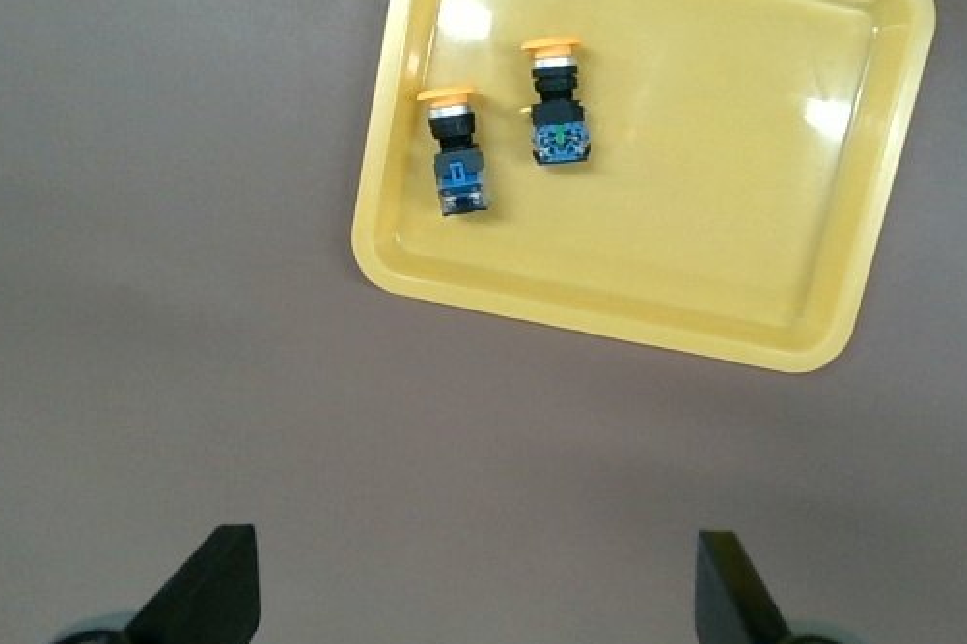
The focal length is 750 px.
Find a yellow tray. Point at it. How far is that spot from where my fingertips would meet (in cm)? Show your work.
Where the fingertips would meet: pixel (484, 546), depth ~ 16.4 cm
Yellow tray: pixel (753, 60), depth ~ 48.8 cm
Ahead = object depth - fingertip depth = 48.8 - 16.4 = 32.4 cm
Right of the fingertips ~ 15.5 cm
Down from the fingertips ~ -20.0 cm
Total distance = sqrt(ahead**2 + right**2 + down**2) = sqrt(32.4**2 + 15.5**2 + (-20.0)**2) = 41.1 cm
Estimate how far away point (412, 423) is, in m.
0.53
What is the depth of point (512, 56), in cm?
49.2
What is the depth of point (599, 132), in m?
0.50
